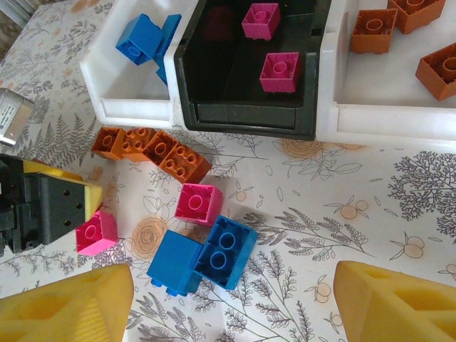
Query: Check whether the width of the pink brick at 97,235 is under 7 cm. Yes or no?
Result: Yes.
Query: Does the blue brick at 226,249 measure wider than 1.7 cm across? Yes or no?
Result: Yes.
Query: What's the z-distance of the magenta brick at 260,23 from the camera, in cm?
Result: 29.6 cm.
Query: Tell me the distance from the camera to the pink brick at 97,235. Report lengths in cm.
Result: 26.4 cm.
